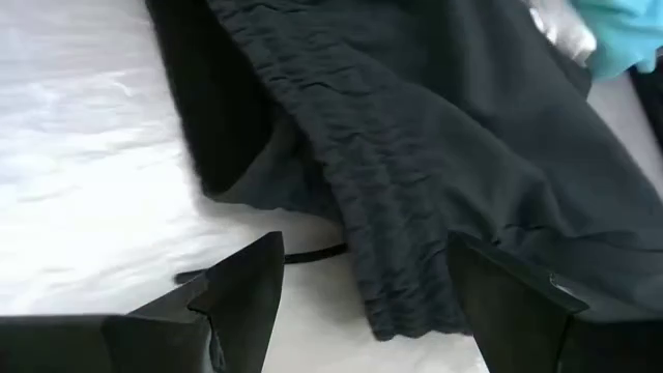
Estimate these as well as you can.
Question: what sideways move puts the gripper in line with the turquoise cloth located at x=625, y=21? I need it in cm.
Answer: right by 27.7

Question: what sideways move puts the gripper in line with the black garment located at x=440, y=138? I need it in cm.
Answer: right by 5.4

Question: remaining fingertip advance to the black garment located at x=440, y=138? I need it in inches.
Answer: 4.2

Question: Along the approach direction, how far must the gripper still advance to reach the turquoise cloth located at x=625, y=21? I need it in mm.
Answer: 272

